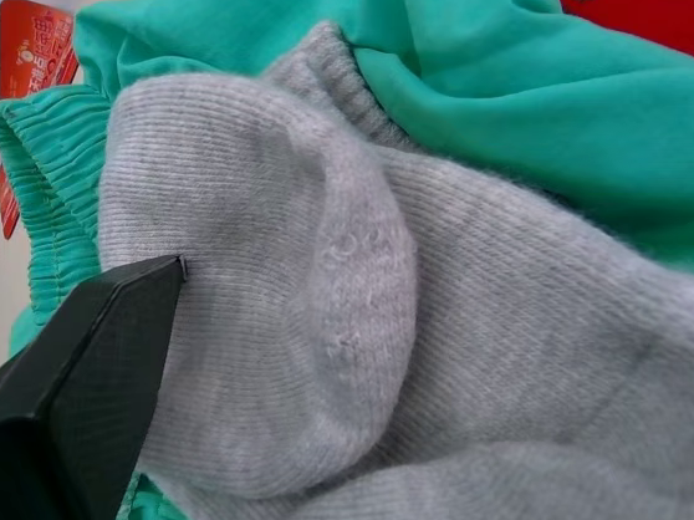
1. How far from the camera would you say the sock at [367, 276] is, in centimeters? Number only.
7.3
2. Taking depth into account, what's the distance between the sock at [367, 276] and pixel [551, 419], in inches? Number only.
1.3
